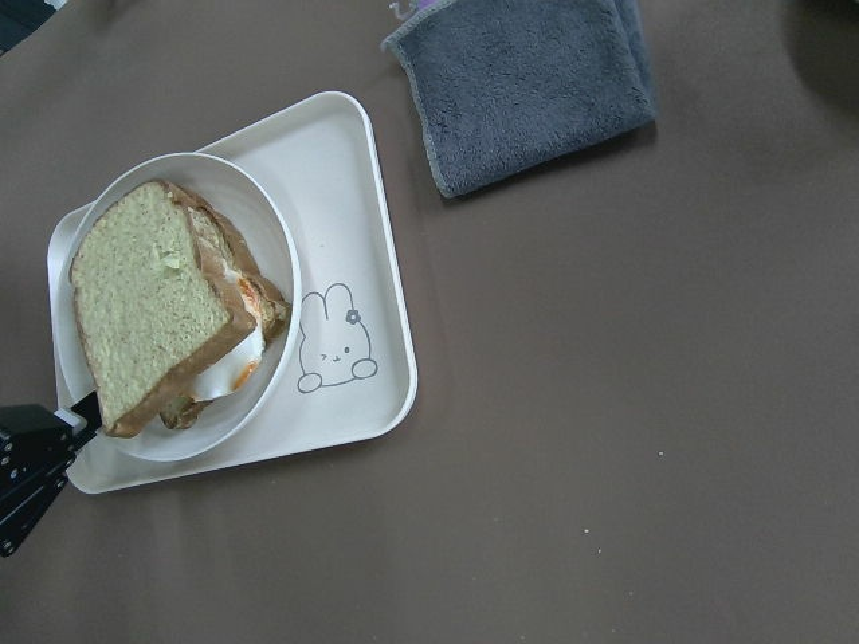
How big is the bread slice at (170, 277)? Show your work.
Physical size ~ 12.6 cm
Edges: (86, 355), (229, 224)
Apparent size = sqrt((229 - 86)**2 + (355 - 224)**2) = 194 px
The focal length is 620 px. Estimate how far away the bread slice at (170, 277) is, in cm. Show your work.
Distance = focal length * physical size / apparent size = 620 * 12.6 / 194 = 40.3 cm
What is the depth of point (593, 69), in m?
0.324
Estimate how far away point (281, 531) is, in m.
0.393
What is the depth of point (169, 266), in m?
0.379
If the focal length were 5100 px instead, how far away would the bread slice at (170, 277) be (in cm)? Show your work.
Distance = focal length * physical size / apparent size = 5100 * 12.6 / 194 = 331.2 cm
